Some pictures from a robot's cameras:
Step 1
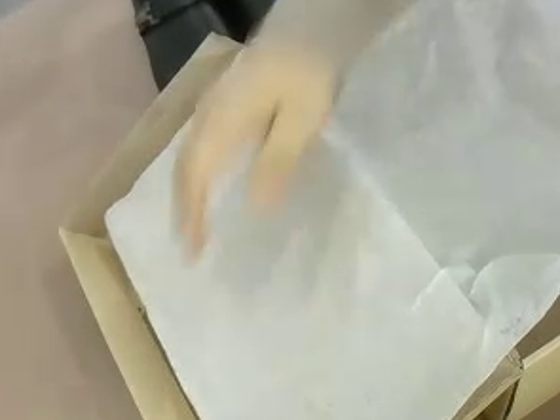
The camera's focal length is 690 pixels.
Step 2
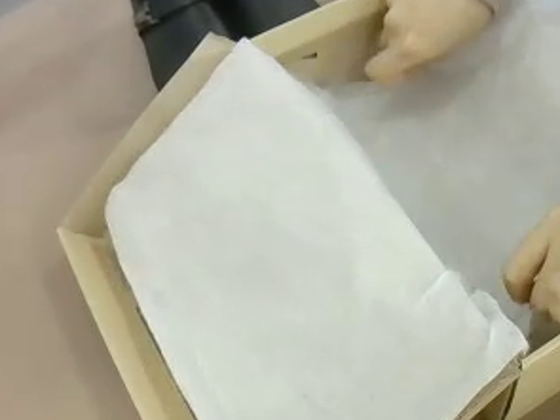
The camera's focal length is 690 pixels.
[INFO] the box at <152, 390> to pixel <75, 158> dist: 29 centimeters
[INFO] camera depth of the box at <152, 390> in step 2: 48 centimeters
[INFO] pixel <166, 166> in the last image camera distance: 55 centimeters
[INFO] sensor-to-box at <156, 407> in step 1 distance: 46 centimeters
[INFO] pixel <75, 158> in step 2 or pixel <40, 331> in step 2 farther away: Pixel <75, 158> in step 2
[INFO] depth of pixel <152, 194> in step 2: 55 centimeters
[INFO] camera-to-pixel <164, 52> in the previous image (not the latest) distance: 66 centimeters
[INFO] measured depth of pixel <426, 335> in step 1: 38 centimeters
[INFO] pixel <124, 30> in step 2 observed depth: 78 centimeters
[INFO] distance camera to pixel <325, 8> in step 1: 39 centimeters
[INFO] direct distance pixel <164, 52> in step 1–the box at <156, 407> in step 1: 36 centimeters
